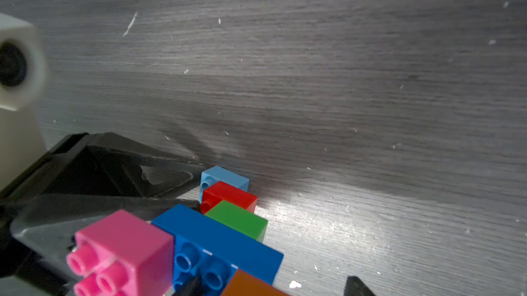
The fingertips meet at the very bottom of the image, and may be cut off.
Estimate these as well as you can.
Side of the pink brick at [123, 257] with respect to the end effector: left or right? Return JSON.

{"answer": "left"}

